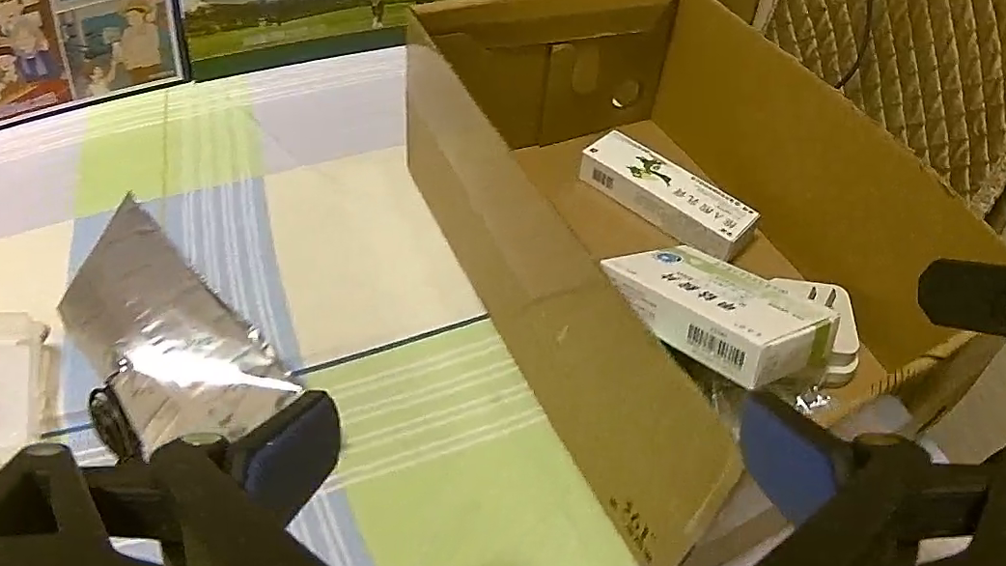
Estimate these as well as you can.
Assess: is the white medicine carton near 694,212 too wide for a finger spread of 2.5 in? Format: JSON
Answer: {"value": false}
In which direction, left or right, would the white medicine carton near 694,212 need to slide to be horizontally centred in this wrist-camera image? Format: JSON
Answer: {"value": "left"}
